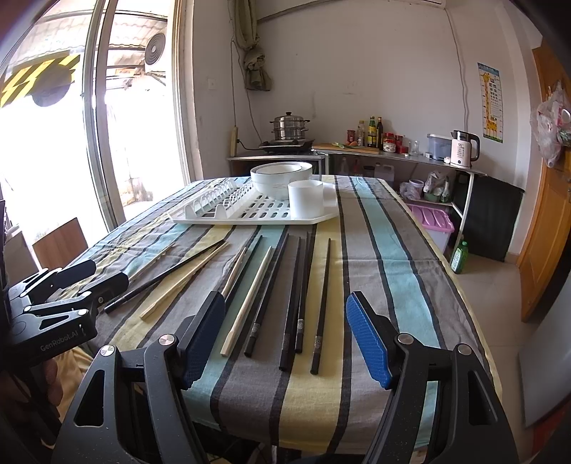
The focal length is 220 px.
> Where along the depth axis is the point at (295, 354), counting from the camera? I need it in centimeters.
18
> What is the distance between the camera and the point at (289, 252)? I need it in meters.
0.33
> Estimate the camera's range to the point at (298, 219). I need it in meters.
0.39
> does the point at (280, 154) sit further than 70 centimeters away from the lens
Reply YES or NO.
YES.
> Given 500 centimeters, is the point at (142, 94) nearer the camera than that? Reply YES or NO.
YES.
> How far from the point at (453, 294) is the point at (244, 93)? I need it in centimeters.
194
